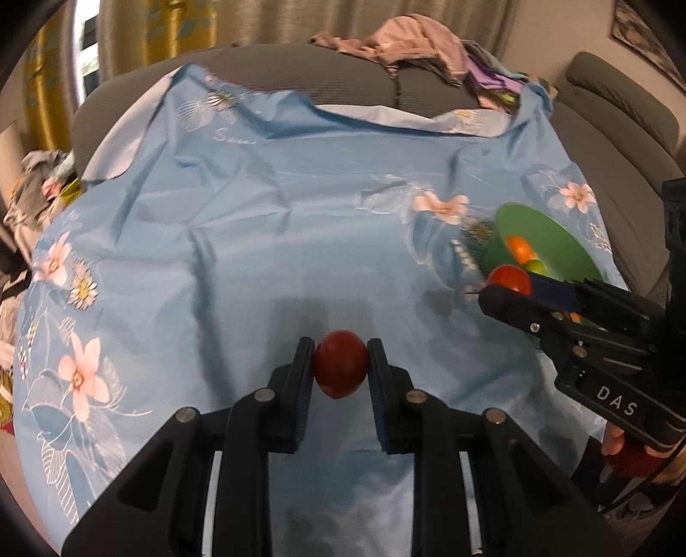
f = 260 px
With the gripper opened to 1 cm, will the dark red fruit fit between the fingers?
no
The dark red fruit located at (340, 369) is how far from the grey sofa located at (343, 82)? Answer in a sentence.
The dark red fruit lies at a distance from the grey sofa of about 58.1 cm.
Distance of the green bowl from the lens? Answer in a sentence.
Measured from the camera, the green bowl is 30.1 cm away.
So how far is the blue flowered cloth located at (257, 240) from the green bowl located at (553, 240)? Answer in a sentence.
The distance from the blue flowered cloth to the green bowl is 41.3 cm.
Which of the two, the blue flowered cloth or the dark red fruit, is further from the camera? Answer in a sentence.
Comparing the blue flowered cloth with the dark red fruit, the object at greater depth is the blue flowered cloth.
